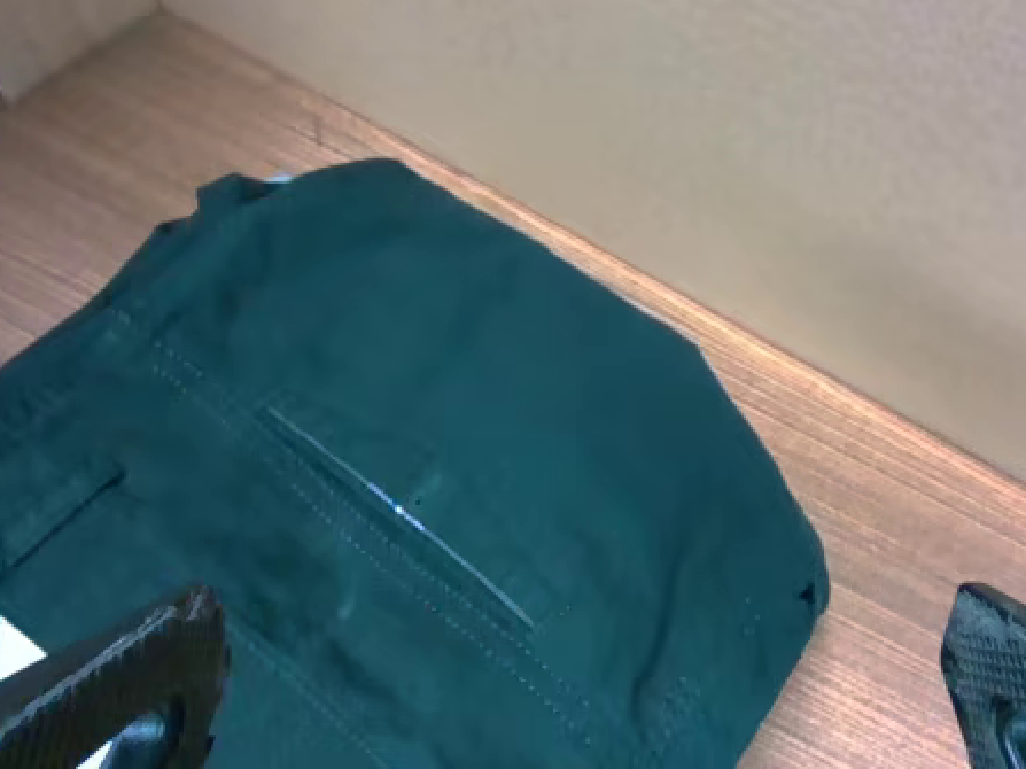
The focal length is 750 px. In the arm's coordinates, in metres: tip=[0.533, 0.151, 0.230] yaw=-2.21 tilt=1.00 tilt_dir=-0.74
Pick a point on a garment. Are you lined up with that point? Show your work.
Garment: pixel (352, 421)
Where the gripper would land if lowered straight down: (501, 722)
Gap right in the picture ≈ -0.062 m
Gap up in the picture ≈ 0.101 m
Picture right, in the arm's axes = (cos(yaw), sin(yaw)) = (cos(-2.21), sin(-2.21)) = (-0.597, -0.803)
Picture up, in the arm's axes = (-sin(yaw), cos(yaw)) = (0.803, -0.597)
Move = gap right × picture right + gap up × picture up = -0.062 × (-0.597, -0.803) + 0.101 × (0.803, -0.597) = (0.118, -0.011) m
Goal = tip + move = (0.533, 0.151) + (0.118, -0.011) = (0.651, 0.140) m
Distance to move = √(0.118² + (-0.011)²) = 0.119 m
Lined up (within 0.02 m)? 0.119 ≥ 0.02, so no
